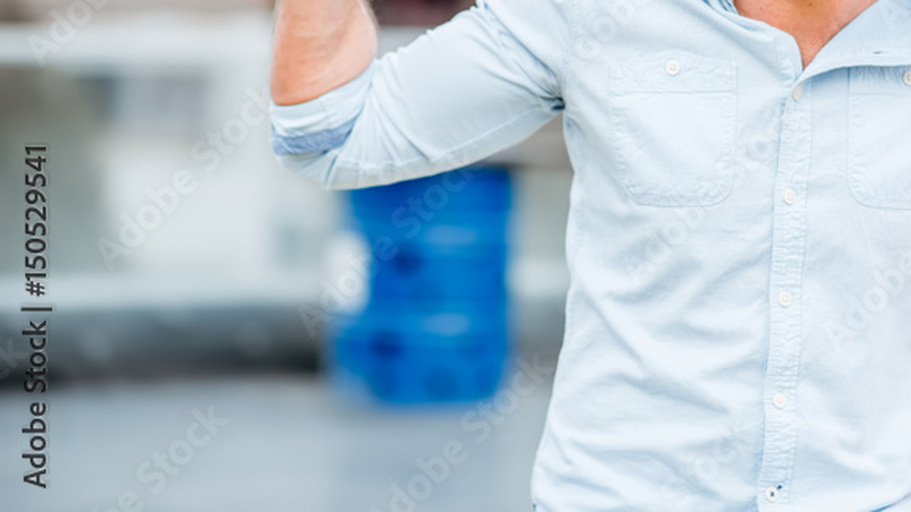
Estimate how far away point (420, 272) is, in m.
5.361
